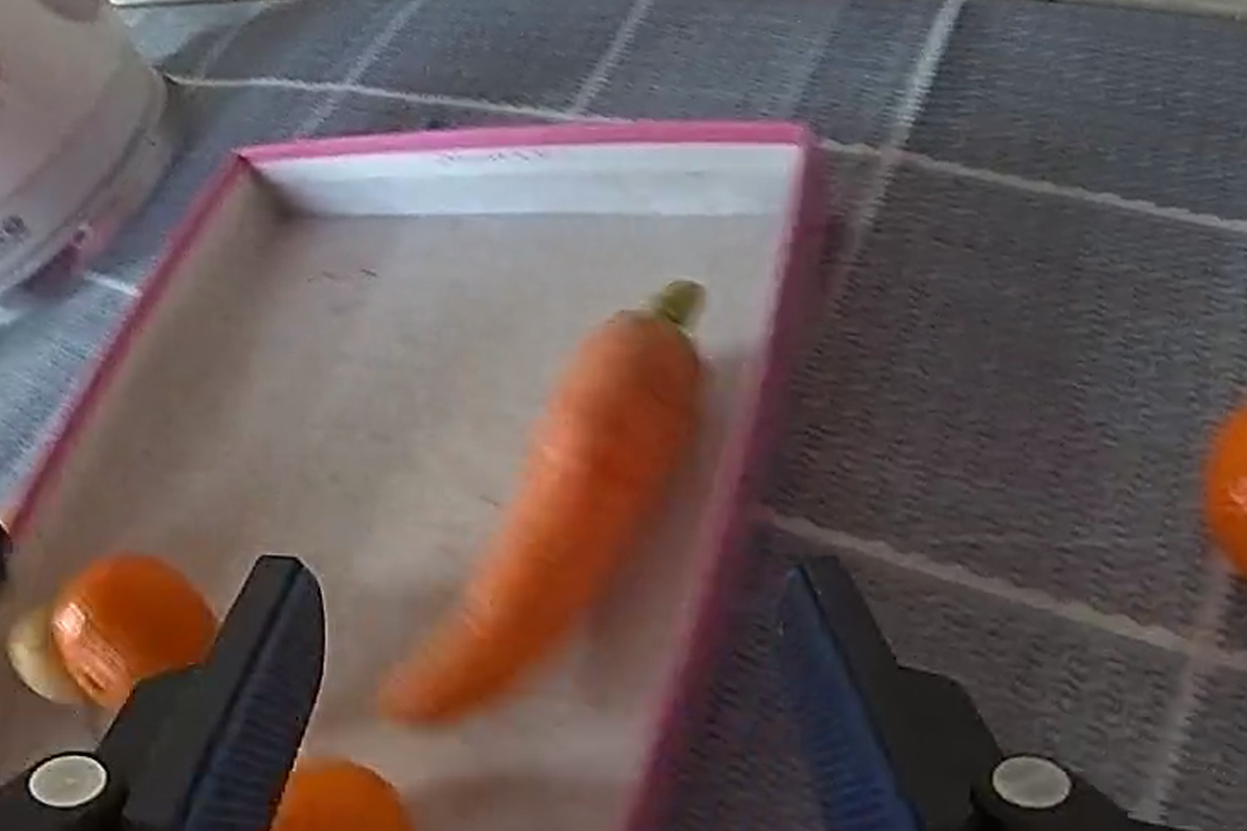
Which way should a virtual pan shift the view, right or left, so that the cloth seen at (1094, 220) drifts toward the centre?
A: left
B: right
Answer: B
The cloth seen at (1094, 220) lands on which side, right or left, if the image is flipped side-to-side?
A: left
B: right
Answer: A
